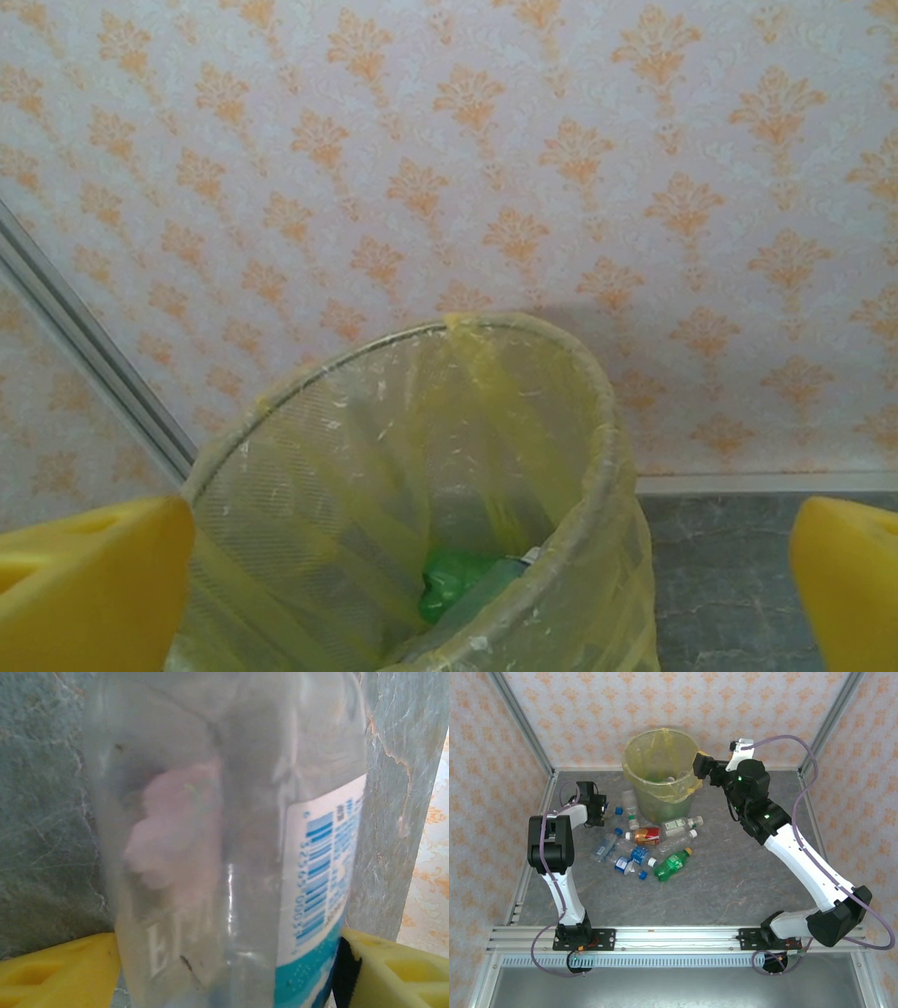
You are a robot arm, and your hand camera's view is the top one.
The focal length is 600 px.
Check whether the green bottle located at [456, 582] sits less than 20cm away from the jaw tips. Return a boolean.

False

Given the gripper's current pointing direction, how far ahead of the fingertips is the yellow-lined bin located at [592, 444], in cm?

16.1

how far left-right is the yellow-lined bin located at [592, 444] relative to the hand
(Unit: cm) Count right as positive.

4.9

